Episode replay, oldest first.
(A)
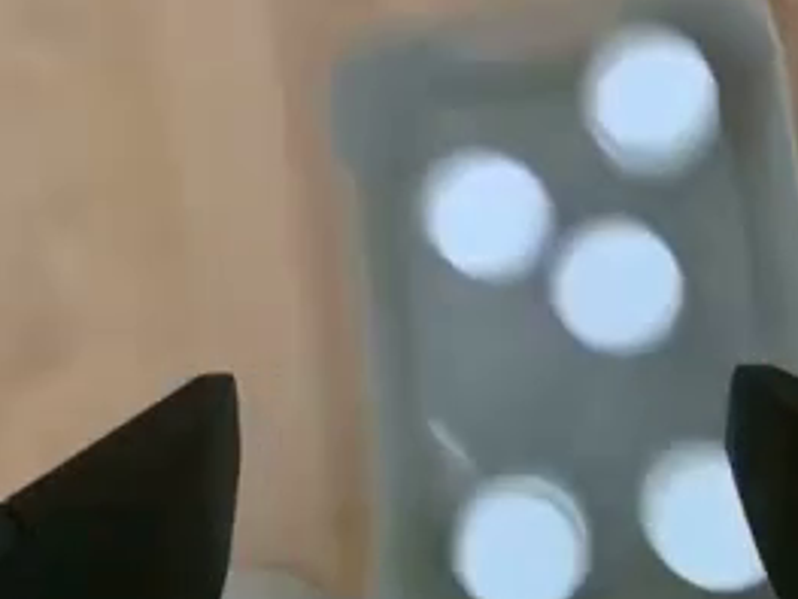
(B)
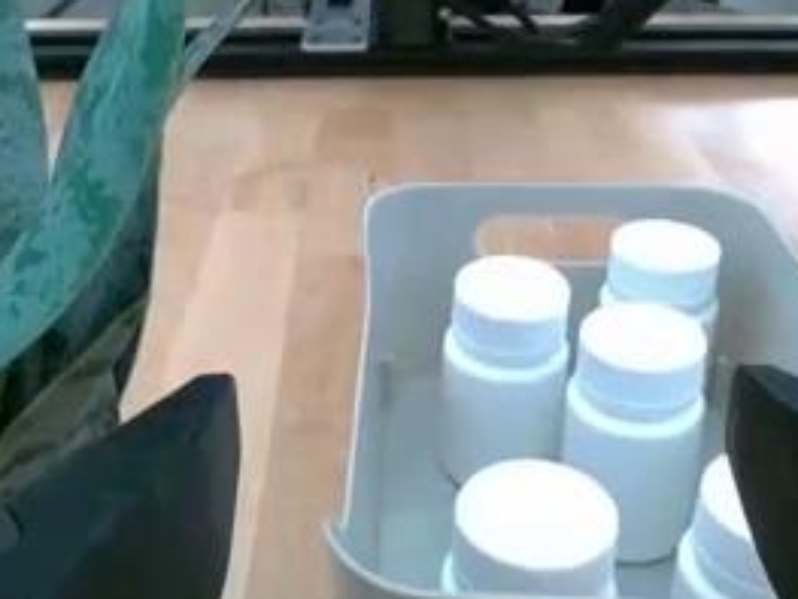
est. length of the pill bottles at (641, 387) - 3.0 in
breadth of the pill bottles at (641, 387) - 1.5 in
